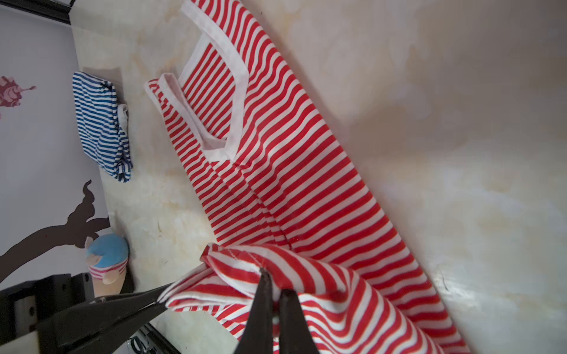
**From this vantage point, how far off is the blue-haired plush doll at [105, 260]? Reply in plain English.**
Along the camera's viewing axis, the blue-haired plush doll at [105, 260] is 424 millimetres out.

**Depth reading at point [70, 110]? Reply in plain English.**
Seen from the camera, point [70, 110] lies at a depth of 517 millimetres.

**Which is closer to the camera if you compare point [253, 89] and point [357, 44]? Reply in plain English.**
Of point [253, 89] and point [357, 44], the shallower in depth is point [357, 44].

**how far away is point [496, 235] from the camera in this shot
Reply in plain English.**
From the viewpoint of this photo, point [496, 235] is 113 millimetres away.

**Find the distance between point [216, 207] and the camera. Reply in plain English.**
The camera is separated from point [216, 207] by 243 millimetres.

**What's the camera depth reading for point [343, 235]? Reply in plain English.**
Along the camera's viewing axis, point [343, 235] is 155 millimetres out.

